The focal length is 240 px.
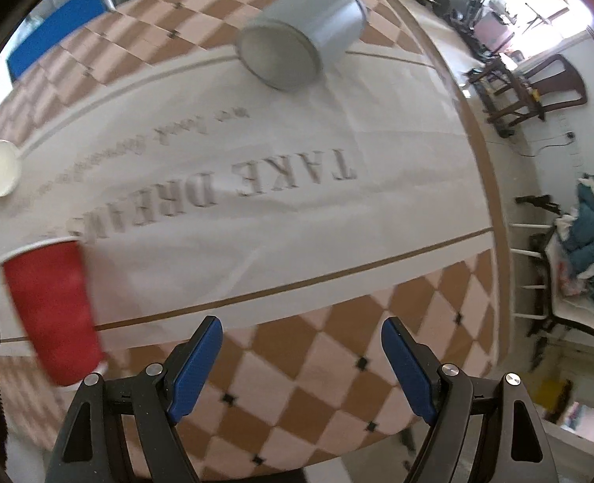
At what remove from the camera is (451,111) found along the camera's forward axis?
0.726ft

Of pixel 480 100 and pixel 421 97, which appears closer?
pixel 421 97

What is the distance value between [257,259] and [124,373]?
16.5 centimetres

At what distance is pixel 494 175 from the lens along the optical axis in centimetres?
22.8

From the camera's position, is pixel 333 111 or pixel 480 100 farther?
pixel 480 100

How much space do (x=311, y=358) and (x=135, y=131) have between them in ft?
0.82

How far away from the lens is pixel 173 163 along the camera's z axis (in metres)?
0.17

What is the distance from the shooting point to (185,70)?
175mm

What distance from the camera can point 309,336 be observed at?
0.18 m

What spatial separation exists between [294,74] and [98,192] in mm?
193

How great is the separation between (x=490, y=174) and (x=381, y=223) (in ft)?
0.63

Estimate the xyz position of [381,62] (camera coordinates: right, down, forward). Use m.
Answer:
(0.094, -0.207, 0.209)

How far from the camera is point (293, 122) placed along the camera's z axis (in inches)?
7.41

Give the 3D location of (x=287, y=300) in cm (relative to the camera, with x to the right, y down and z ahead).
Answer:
(-0.7, 4.5, 18.0)

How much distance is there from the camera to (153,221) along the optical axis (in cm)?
16.6

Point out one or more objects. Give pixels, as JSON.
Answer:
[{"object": "red cup", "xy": [52, 310]}]

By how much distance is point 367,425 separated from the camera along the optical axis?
184 millimetres

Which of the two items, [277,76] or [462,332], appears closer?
[277,76]
